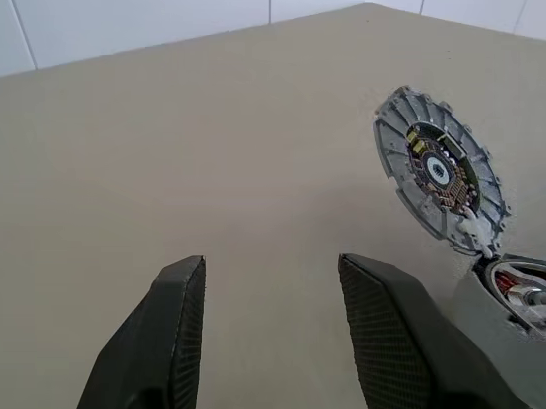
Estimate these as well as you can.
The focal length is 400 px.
* **the lid near (432, 155) depth estimate:** 19.7cm
* **the lid near (432, 155) breadth:** 4.9cm
* **real length of the lid near (432, 155):** 9.0cm
